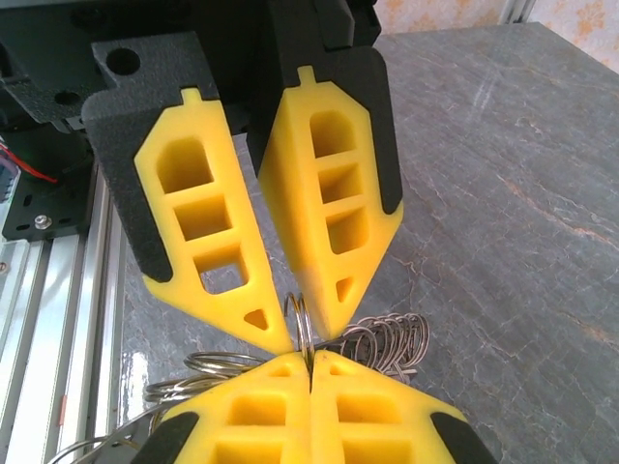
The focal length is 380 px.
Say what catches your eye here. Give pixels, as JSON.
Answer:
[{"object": "keyring", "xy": [303, 313]}]

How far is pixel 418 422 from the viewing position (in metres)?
0.061

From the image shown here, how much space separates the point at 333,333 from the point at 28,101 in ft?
0.312

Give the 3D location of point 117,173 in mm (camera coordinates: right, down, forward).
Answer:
(-39, -11, 74)

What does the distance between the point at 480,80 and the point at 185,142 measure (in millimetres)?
575

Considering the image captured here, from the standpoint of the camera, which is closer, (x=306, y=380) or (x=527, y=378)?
(x=306, y=380)

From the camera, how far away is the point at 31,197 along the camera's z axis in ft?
1.192

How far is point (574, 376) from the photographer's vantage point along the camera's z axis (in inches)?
10.83

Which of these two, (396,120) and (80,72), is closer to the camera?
(80,72)

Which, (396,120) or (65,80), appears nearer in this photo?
(65,80)

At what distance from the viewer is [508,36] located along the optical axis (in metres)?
0.649

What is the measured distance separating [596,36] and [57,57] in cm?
78.9

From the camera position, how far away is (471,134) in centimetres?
46.1

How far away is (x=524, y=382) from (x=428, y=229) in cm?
14.9

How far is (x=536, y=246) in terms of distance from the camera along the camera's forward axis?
1.156 ft

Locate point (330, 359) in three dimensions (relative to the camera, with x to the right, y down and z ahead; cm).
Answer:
(0.4, 2.9, 8.5)

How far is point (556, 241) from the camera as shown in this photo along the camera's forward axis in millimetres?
358

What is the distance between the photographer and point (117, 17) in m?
0.076
